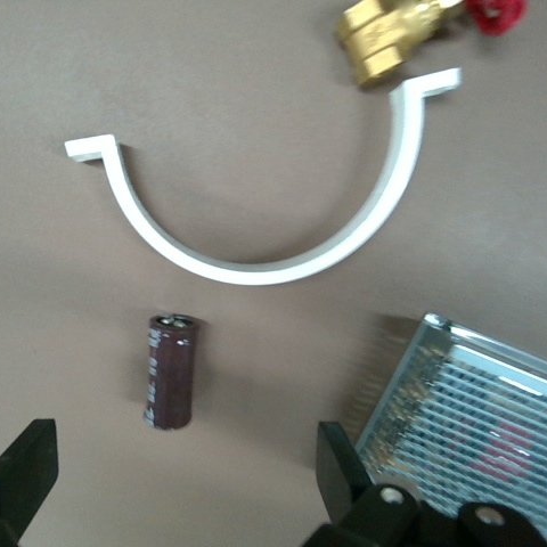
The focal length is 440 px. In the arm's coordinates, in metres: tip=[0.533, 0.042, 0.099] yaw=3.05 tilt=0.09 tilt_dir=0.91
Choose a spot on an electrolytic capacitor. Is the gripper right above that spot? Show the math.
Electrolytic capacitor: pixel (170, 369)
Spot straight below the gripper: (206, 351)
Gap right in the picture ≈ -0.018 m
Gap up in the picture ≈ -0.002 m
Picture right, in the arm's axes = (cos(yaw), sin(yaw)) = (cos(3.05), sin(3.05)) = (-0.996, 0.091)
Picture up, in the arm's axes = (-sin(yaw), cos(yaw)) = (-0.091, -0.996)
Move = gap right × picture right + gap up × picture up = -0.018 × (-0.996, 0.091) + (-0.002) × (-0.091, -0.996) = (0.018, 0.000) m
New position = tip + move = (0.533, 0.042) + (0.018, 0.000) = (0.551, 0.042) m
Length of the move = √(0.018² + 0.000²) = 0.018 m
Lined up (within 0.02 m)? 0.018 < 0.02, so yes
